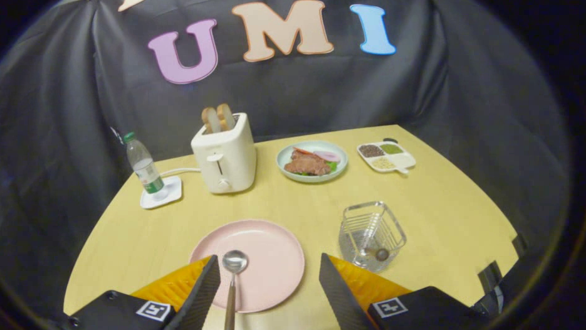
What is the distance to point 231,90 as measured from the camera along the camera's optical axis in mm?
718

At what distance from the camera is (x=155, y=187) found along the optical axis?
0.474 m

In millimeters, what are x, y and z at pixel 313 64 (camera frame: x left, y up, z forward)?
(-86, 442, 703)

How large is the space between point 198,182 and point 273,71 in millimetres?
532

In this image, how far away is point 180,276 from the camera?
0.093 m

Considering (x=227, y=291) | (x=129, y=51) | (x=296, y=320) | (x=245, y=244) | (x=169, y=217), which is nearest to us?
(x=296, y=320)

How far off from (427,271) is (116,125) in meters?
1.219

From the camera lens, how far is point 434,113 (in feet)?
2.632

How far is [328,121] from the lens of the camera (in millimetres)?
834

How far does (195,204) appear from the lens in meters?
0.476

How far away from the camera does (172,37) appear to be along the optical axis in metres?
0.545

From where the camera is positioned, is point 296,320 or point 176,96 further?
point 176,96

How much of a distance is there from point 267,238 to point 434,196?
0.416 m

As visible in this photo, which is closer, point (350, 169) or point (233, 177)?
point (233, 177)

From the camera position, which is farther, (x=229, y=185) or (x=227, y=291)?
(x=229, y=185)

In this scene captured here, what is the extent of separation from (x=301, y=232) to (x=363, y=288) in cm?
30.5

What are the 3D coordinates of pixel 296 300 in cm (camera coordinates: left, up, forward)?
(-1.2, -23.6, 25.0)

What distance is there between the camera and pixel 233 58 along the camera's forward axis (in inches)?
25.59

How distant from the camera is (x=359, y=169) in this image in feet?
1.830

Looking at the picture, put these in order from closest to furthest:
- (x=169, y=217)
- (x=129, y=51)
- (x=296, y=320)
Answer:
(x=296, y=320), (x=169, y=217), (x=129, y=51)

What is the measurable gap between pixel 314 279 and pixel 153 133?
880 millimetres

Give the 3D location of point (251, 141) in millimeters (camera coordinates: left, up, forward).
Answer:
(120, 79, 584)

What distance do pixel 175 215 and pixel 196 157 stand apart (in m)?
0.180
